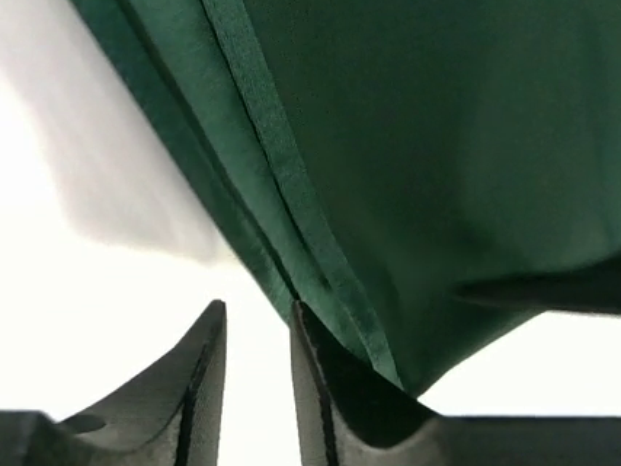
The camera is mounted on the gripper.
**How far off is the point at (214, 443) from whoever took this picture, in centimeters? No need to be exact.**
Approx. 12 cm.

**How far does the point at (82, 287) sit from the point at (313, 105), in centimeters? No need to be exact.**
Approx. 8 cm.

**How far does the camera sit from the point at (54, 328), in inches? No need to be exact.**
Approx. 6 in.

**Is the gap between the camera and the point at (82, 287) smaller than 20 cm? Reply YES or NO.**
YES.

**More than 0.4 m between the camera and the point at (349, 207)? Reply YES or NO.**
NO.

